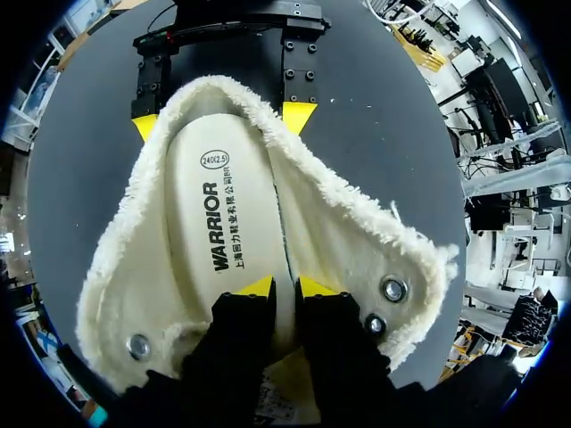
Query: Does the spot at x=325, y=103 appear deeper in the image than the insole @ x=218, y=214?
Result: yes
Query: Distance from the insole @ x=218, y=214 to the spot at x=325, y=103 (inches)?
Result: Just about 4.8 inches.
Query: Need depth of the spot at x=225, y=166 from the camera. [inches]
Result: About 4.0 inches.
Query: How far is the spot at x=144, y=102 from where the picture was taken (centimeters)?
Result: About 7.7 centimeters from the camera.
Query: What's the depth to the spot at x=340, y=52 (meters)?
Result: It's roughly 0.149 meters from the lens.
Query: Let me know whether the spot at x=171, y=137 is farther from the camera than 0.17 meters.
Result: no
